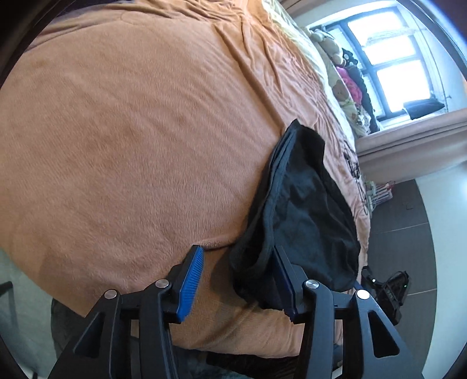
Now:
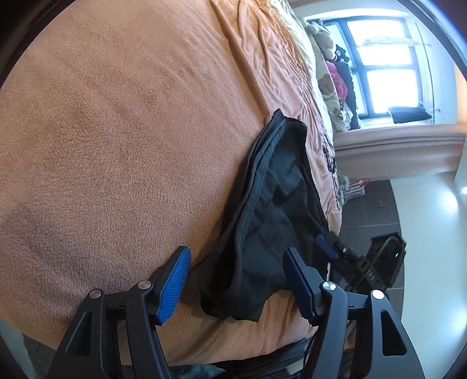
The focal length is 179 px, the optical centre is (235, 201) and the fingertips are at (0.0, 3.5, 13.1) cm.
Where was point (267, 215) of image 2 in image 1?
[288, 213]
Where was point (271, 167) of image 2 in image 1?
[288, 170]
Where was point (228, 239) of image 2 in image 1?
[255, 228]
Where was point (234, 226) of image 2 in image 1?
[260, 217]
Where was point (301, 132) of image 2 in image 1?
[316, 139]
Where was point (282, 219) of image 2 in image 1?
[303, 218]
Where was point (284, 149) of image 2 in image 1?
[300, 155]
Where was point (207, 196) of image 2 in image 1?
[234, 194]
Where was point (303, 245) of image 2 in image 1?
[328, 244]
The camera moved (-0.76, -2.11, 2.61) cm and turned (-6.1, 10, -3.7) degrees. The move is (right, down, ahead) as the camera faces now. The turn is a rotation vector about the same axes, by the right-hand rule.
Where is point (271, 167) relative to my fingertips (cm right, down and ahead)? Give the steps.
Same point in image 1: (288, 170)
Lens distortion: too large to triangulate
Depth by eye ≈ 21.7 cm
Right of the camera ≈ 4.5 cm
Down from the camera ≈ -4.3 cm
From the fingertips = (right, down, depth) - fingertips = (4.5, -4.3, 21.7) - (0.0, 3.5, 13.1) = (4.5, -7.8, 8.6) cm
If I closed now, would that point be between the fingertips? no
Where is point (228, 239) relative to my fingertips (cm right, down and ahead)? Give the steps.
Same point in image 1: (255, 228)
Lens distortion: small
With the camera's turn undone = (255, 228) rotated by (6.1, -10, 3.7) degrees = (222, 209)
Parallax in y = 209 - 239 = -30 px
Pixels from centre = 209 - 201 = 8 px
Depth = (focal length × move down - pixels from centre × move ahead) / parallax = (179 × (-2.11) - 8 × 2.61) / (-30) = (-377.69 - 20.88) / (-30) = -398.57 / (-30) = 13.3 cm
Right of the camera = (x - centre x) × depth / focal length = (228 - 235) × 13.3 / 179 = -0.5 cm
Down from the camera = (y - centre y) × depth / focal length = (239 - 201) × 13.3 / 179 = 2.8 cm
From the fingertips = (right, down, depth) - fingertips = (-0.5, 2.8, 13.3) - (0.0, 3.5, 13.1) = (-0.5, -0.7, 0.2) cm
If I closed now, would that point be between the fingertips? yes
